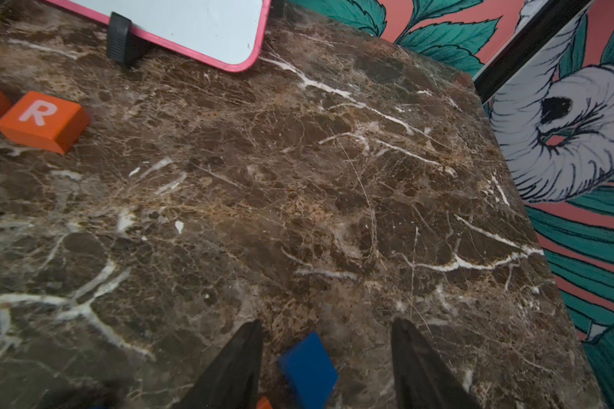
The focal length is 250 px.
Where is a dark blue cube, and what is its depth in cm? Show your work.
Position in the image: (309, 361)
Edge pixels: (288, 386), (332, 363)
Span in the image = sqrt((332 - 288)^2 + (386 - 363)^2) = 50 px
Physical span ≈ 2.8 cm
Depth = focal length * physical span / span in the image = 250 * 2.8 / 50 = 14.0 cm
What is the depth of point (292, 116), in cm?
24.6
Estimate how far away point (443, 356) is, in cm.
18.8
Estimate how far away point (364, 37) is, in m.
0.364
